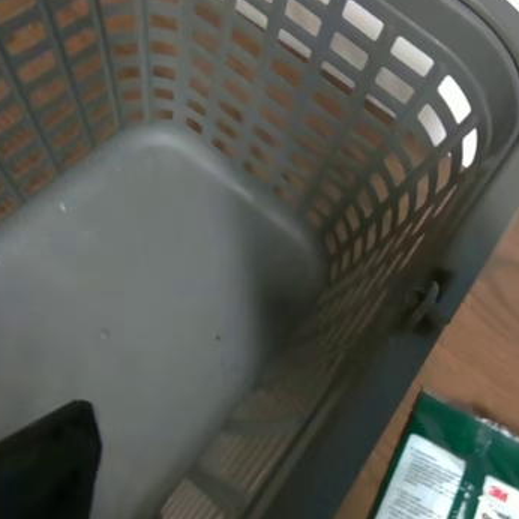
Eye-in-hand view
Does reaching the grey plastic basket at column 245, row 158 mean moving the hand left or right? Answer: left
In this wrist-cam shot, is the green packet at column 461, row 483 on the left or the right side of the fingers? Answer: right
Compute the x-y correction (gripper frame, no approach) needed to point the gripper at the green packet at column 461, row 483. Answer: 0.117 m right and 0.269 m down
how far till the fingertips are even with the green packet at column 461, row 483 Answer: 0.208 m
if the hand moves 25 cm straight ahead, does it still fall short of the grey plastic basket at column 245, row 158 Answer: yep
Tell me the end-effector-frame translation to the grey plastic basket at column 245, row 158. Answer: 0.067 m left, 0.037 m down and 0.363 m forward
